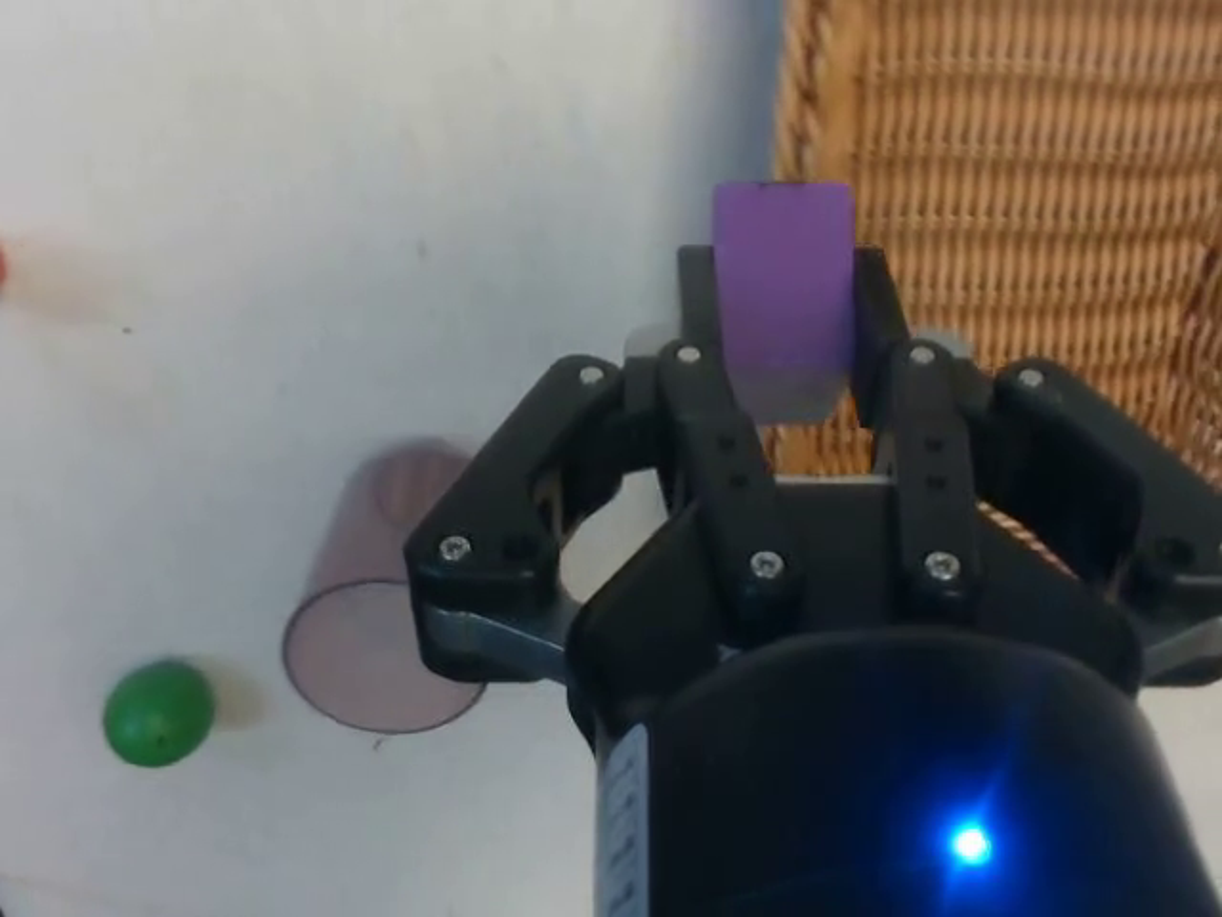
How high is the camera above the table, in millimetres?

385

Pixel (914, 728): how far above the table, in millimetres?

306

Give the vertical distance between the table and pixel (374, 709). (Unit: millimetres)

99

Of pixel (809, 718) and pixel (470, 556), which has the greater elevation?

pixel (809, 718)

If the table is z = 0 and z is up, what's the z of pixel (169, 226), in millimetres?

0

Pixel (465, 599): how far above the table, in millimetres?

267

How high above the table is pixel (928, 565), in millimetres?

278

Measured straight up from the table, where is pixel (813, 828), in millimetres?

316

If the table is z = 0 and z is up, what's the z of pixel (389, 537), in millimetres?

71

